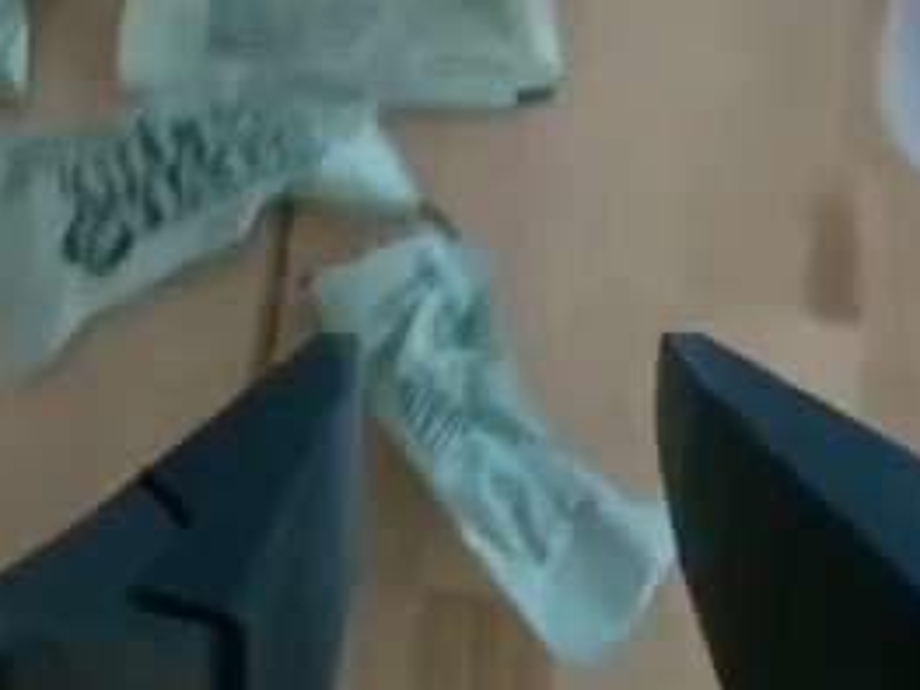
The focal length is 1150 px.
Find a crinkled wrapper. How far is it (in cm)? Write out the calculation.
Position in the image: (480, 418)
Edges: (365, 257), (635, 623)
Apparent span = √((635 - 365)² + (623 - 257)²) = 455 px
Physical span ≈ 5.4 cm
Distance from the camera = focal length × physical span / apparent span = 1150 × 5.4 / 455 = 13.6 cm
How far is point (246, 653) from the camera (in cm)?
6.0
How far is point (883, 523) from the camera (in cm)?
7.1
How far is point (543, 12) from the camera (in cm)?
15.8
